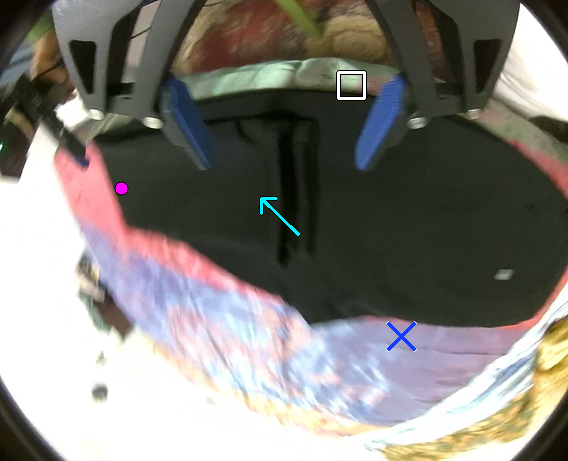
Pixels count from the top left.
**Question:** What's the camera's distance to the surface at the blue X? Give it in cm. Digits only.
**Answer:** 25.3

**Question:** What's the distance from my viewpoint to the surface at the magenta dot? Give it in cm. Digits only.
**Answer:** 27.1

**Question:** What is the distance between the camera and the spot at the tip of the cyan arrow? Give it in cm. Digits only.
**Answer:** 20.1

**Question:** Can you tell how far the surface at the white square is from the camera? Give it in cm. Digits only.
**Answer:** 13.9

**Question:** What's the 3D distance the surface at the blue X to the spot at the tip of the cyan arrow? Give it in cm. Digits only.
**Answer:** 26.9

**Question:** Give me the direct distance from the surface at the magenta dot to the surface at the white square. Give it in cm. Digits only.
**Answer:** 34.5

